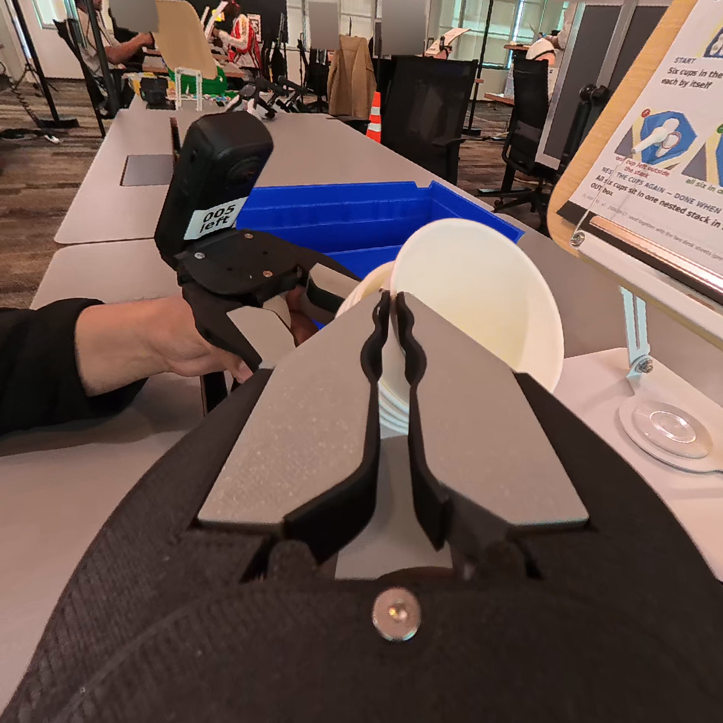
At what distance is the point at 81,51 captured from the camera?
3.109m

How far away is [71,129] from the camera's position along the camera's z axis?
4.407 metres

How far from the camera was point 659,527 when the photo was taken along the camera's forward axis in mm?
62

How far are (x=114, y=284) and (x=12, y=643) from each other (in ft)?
1.257

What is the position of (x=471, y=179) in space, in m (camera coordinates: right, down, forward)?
(1.123, -1.845, 3.848)

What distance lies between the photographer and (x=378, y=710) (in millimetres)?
45

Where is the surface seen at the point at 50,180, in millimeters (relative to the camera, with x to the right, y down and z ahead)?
(-2252, -1357, 3111)

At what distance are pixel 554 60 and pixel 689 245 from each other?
358.6cm

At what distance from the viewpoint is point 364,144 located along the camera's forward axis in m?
1.239

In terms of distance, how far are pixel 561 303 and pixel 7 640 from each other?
1.883ft

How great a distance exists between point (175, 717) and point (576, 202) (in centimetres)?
38.5

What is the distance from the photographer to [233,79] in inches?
139.86

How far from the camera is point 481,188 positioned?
3.645 metres

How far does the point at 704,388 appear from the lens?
1.297ft

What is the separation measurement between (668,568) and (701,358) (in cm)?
51.8

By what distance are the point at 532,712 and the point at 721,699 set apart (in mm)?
23

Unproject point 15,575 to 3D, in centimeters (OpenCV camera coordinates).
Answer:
(-19.2, 11.8, 25.9)

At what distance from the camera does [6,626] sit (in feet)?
0.786
